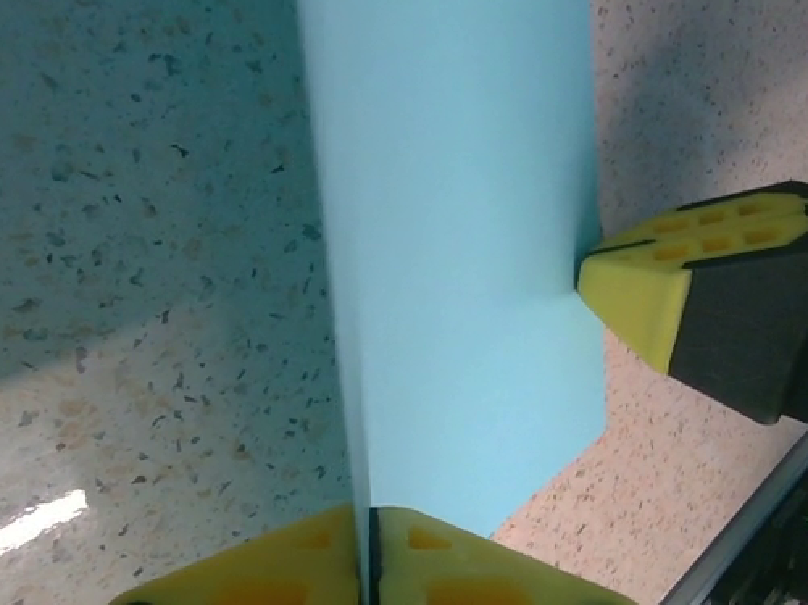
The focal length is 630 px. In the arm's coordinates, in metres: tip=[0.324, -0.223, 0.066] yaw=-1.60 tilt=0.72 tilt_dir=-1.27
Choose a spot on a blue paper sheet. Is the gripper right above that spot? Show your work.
Blue paper sheet: pixel (445, 29)
Spot straight below the gripper: (206, 417)
Gap right in the image ≈ 0.067 m
Gap up in the image ≈ 0.083 m
Image right, in the arm's axes = (cos(yaw), sin(yaw)) = (cos(-1.60), sin(-1.60)) = (-0.029, -1.000)
Image up, in the arm's axes = (-sin(yaw), cos(yaw)) = (1.000, -0.029)
Move = gap right × image right + gap up × image up = 0.067 × (-0.029, -1.000) + 0.083 × (1.000, -0.029) = (0.081, -0.069) m
Goal = tip + move = (0.324, -0.223) + (0.081, -0.069) = (0.405, -0.292) m
Length of the move = √(0.081² + (-0.069)²) = 0.106 m
Lined up (within 0.02 m)? 0.106 ≥ 0.02, so no
